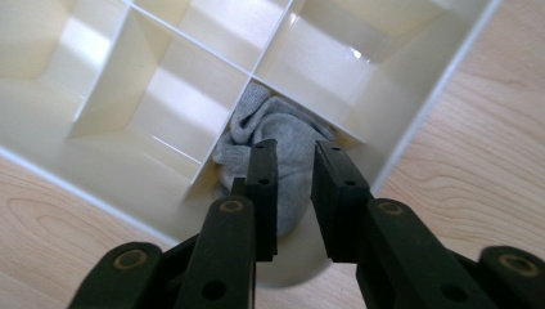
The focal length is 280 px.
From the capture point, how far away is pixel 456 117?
17.0cm

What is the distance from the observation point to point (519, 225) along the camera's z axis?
0.586 feet

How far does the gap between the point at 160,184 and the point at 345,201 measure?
0.299ft

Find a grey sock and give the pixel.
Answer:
[293, 157]

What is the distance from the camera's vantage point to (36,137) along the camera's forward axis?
0.111 metres

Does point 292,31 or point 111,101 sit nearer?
point 111,101

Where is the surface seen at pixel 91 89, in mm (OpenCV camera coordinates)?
(-78, -28, 120)

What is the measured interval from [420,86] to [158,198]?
0.368 feet

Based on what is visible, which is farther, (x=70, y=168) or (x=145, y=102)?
(x=145, y=102)

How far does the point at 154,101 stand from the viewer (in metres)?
0.167

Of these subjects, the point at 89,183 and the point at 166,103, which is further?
the point at 166,103

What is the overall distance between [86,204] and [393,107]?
0.187m

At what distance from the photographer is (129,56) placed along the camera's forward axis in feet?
0.435

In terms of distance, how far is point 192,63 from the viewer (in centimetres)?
16.3

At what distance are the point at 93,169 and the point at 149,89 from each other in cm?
7.1

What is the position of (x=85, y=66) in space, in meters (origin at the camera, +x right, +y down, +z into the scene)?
(-0.110, -0.052, 0.164)

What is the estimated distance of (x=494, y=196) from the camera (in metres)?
0.176

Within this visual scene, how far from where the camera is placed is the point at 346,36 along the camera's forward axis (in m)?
0.161
